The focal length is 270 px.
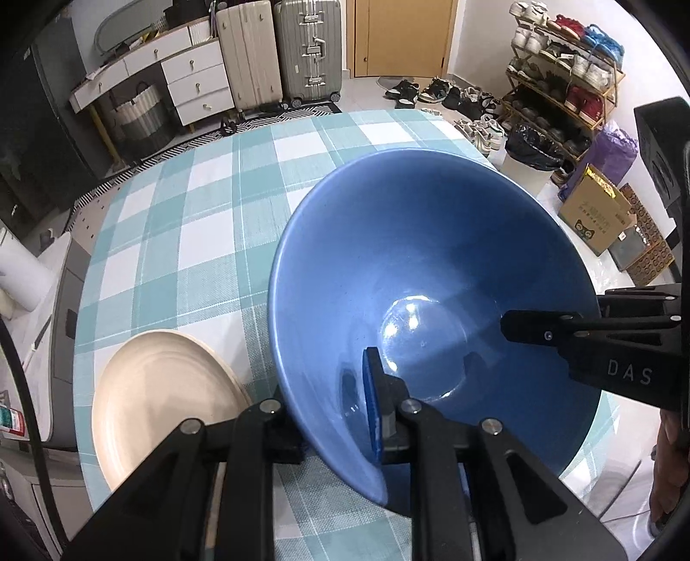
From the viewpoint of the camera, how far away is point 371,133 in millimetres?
392

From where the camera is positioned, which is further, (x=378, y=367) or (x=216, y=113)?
(x=216, y=113)

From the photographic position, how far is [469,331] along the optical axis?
162 millimetres

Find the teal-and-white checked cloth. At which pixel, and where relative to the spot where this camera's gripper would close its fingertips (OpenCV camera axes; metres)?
[206, 206], offset (-0.185, -0.143, 0.185)

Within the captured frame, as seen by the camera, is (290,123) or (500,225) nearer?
(500,225)

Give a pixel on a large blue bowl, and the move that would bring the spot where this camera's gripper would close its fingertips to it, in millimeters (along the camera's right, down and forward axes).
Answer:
(431,267), offset (58, -47, 35)

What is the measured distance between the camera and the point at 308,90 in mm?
1236

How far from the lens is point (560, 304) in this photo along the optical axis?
121 mm

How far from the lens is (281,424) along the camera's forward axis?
7.7 cm

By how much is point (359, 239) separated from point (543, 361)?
136 mm

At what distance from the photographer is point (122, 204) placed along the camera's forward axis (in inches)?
13.25

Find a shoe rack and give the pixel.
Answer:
[564,69]

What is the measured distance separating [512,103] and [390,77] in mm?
1040

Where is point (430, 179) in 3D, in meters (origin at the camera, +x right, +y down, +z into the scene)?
(0.049, -0.060, 0.134)

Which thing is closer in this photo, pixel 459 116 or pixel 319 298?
pixel 319 298

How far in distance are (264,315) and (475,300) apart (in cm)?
18.7

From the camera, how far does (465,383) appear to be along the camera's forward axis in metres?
0.15

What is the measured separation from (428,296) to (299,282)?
0.10m

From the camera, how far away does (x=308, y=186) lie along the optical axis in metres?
0.33

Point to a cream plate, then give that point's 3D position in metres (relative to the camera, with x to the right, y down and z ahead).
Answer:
(163, 389), at (-0.166, 0.095, 0.190)

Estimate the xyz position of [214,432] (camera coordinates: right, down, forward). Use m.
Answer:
(-0.041, 0.047, 0.068)
